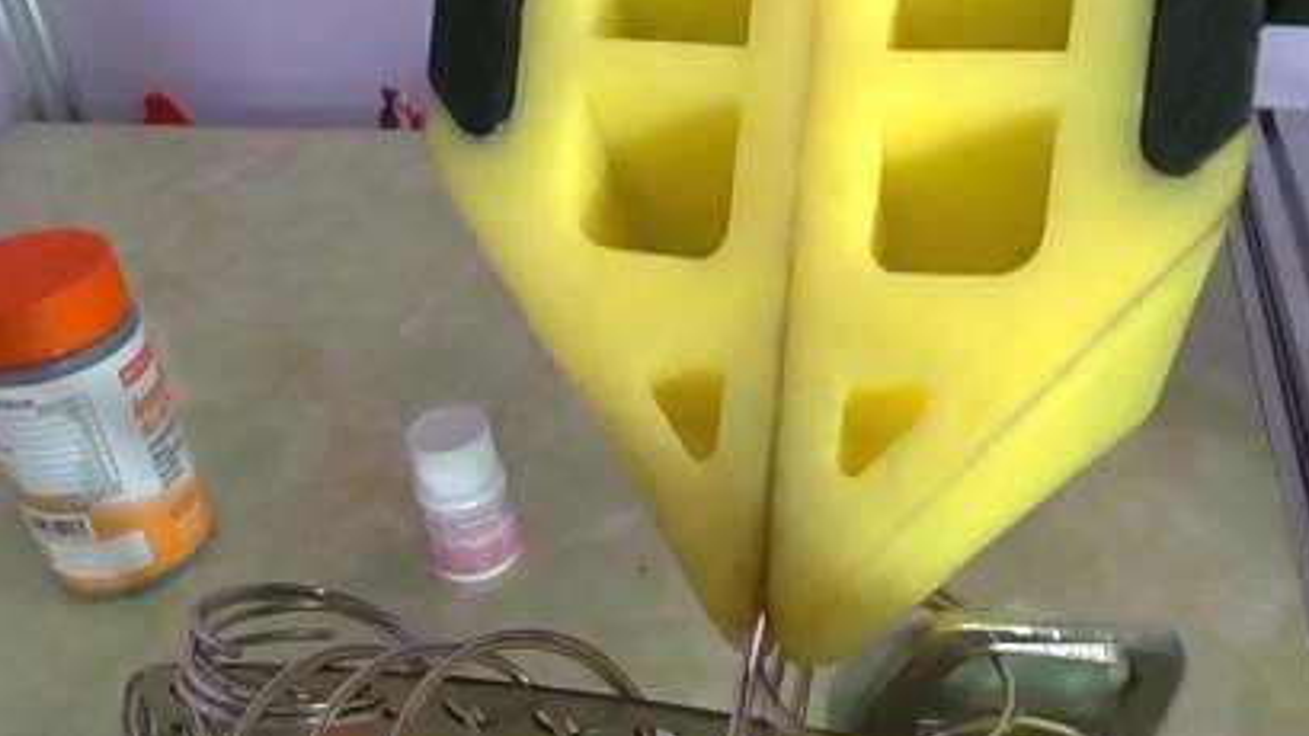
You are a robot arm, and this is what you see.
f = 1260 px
(1) Give an estimate of the distance between the bottle at [36, 312] and the tiny white cap at [456, 462].
1) 201 millimetres
2) 124 millimetres
Solution: 2
(2) For a two-finger grasp, how wide is the tiny white cap?
1) 25 millimetres
2) 11 millimetres
3) 53 millimetres
4) 115 millimetres
Solution: 1
(3) Estimate depth: the bottle at [36, 312].
1) 352 millimetres
2) 177 millimetres
Solution: 1
